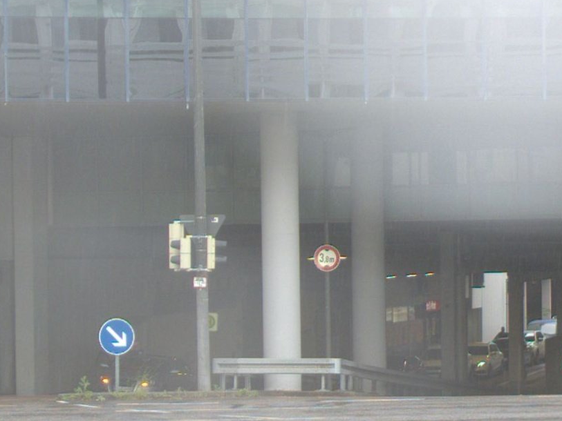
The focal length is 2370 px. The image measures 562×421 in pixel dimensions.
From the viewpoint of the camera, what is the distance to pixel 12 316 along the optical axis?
193 ft

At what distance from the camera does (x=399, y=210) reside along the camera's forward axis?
57.7 meters

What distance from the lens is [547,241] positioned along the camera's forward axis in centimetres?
6798

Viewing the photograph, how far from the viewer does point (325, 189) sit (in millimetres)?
58923

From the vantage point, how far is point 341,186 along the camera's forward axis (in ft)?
193
